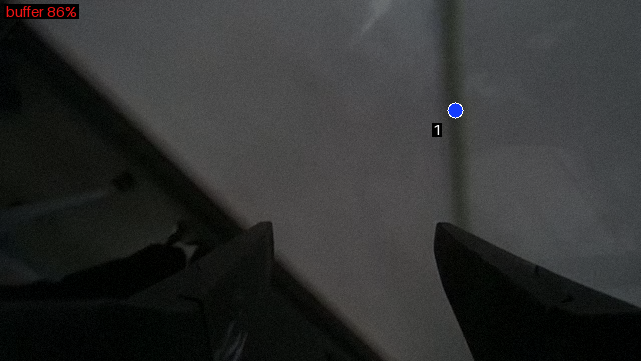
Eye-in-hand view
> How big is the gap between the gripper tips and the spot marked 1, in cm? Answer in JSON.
{"result_cm": 9.4}
